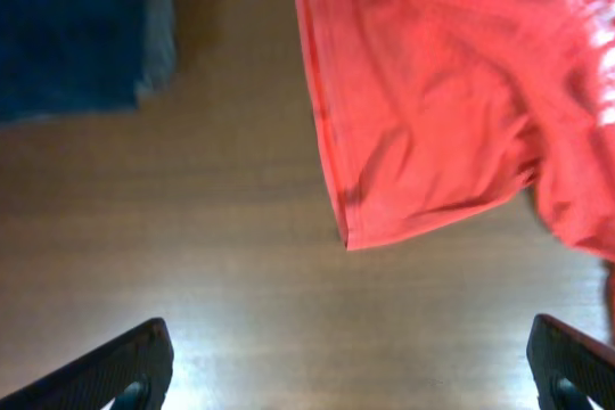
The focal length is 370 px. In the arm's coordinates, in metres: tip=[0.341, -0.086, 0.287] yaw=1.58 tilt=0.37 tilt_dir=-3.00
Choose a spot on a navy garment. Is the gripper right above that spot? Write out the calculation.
Navy garment: at (64, 43)
Spot straight below the gripper: (365, 212)
Gap right in the picture ≈ -0.261 m
Gap up in the picture ≈ 0.149 m
Picture right, in the arm's axes = (cos(yaw), sin(yaw)) = (cos(1.58), sin(1.58)) = (-0.009, 1.000)
Picture up, in the arm's axes = (-sin(yaw), cos(yaw)) = (-1.000, -0.009)
Move = gap right × picture right + gap up × picture up = -0.261 × (-0.009, 1.000) + 0.149 × (-1.000, -0.009) = (-0.147, -0.262) m
Target = tip + move = (0.341, -0.086) + (-0.147, -0.262) = (0.194, -0.348) m
Distance to move = √((-0.147)² + (-0.262)²) = 0.300 m
Lined up (within 0.02 m)? 0.300 ≥ 0.02, so no
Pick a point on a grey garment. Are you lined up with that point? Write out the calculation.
Grey garment: at (161, 52)
Spot straight below the gripper: (365, 212)
Gap right in the picture ≈ -0.201 m
Gap up in the picture ≈ 0.156 m
Picture right, in the arm's axes = (cos(yaw), sin(yaw)) = (cos(1.58), sin(1.58)) = (-0.009, 1.000)
Picture up, in the arm's axes = (-sin(yaw), cos(yaw)) = (-1.000, -0.009)
Move = gap right × picture right + gap up × picture up = -0.201 × (-0.009, 1.000) + 0.156 × (-1.000, -0.009) = (-0.154, -0.202) m
Target = tip + move = (0.341, -0.086) + (-0.154, -0.202) = (0.187, -0.288) m
Distance to move = √((-0.154)² + (-0.202)²) = 0.254 m
Lined up (within 0.02 m)? 0.254 ≥ 0.02, so no
